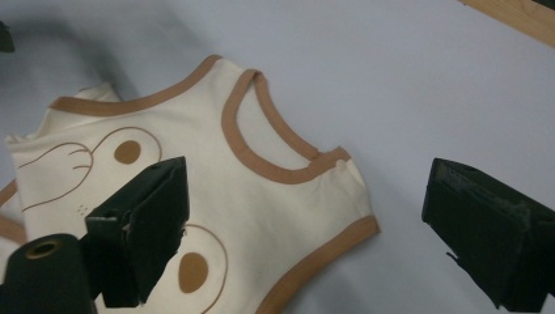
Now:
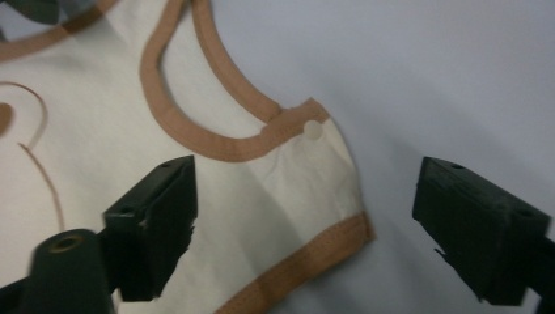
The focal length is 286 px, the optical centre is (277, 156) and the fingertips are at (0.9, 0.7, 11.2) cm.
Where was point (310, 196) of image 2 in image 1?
[342, 204]
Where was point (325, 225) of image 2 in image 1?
[352, 220]
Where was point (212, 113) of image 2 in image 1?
[274, 153]
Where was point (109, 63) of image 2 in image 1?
[200, 117]
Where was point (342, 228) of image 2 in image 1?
[362, 222]
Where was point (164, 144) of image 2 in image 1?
[242, 171]
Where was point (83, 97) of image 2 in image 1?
[185, 139]
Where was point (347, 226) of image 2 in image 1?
[365, 221]
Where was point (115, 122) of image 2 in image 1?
[208, 156]
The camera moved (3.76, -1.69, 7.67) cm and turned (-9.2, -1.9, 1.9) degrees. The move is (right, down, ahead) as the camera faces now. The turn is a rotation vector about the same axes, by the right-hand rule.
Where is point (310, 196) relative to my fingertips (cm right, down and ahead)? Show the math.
In image 1: (342, 204)
Lens distortion: small
With the camera's turn undone = (342, 204) rotated by (9.2, 1.9, -1.9) degrees = (352, 156)
Parallax in x = 352 - 310 = 42 px
Pixels from centre = 352 - 277 = 75 px
Depth = (focal length * move right - pixels from centre * move ahead) / parallax = (286 * 3.76 - 75 * 7.67) / 42 = (1075.36 - 575.25) / 42 = 500.11 / 42 = 11.9 cm
Right of the camera = (x - centre x) * depth / focal length = (310 - 277) * 11.9 / 286 = 1.4 cm
Down from the camera = (y - centre y) * depth / focal length = (196 - 156) * 11.9 / 286 = 1.7 cm
From the fingertips = (right, down, depth) - fingertips = (1.4, 1.7, 11.9) - (0.9, 0.7, 11.2) = (0.5, 1.0, 0.7) cm
Between the fingers? maybe
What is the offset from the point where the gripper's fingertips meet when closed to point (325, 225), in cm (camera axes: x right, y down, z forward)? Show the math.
In image 1: (352, 220)
Lens distortion: small
With the camera's turn undone = (352, 220) rotated by (9.2, 1.9, -1.9) degrees = (362, 171)
Parallax in y = 171 - 225 = -54 px
Pixels from centre = 171 - 156 = 15 px
Depth = (focal length * move down - pixels from centre * move ahead) / parallax = (286 * (-1.69) - 15 * 7.67) / (-54) = (-483.34 - 115.05) / (-54) = -598.39 / (-54) = 11.1 cm
Right of the camera = (x - centre x) * depth / focal length = (325 - 277) * 11.1 / 286 = 1.9 cm
Down from the camera = (y - centre y) * depth / focal length = (225 - 156) * 11.1 / 286 = 2.7 cm
From the fingertips = (right, down, depth) - fingertips = (1.9, 2.7, 11.1) - (0.9, 0.7, 11.2) = (1.0, 2.0, -0.1) cm
Between the fingers? no
